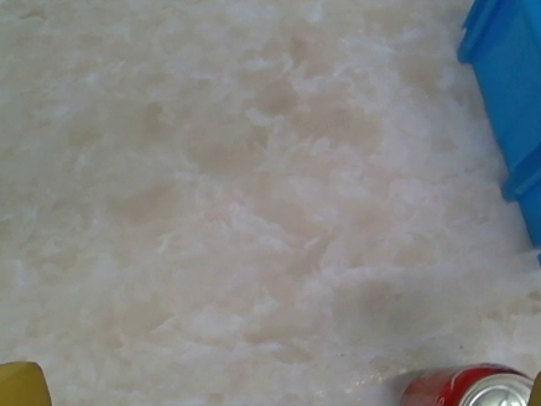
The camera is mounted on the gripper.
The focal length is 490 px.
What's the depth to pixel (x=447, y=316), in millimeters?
363 mm
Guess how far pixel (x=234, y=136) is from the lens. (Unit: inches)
16.7 in
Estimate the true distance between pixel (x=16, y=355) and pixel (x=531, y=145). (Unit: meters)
0.416 m
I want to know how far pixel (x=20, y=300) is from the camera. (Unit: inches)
15.0 in
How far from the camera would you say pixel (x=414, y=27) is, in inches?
18.0 in
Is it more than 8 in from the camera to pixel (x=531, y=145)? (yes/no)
yes
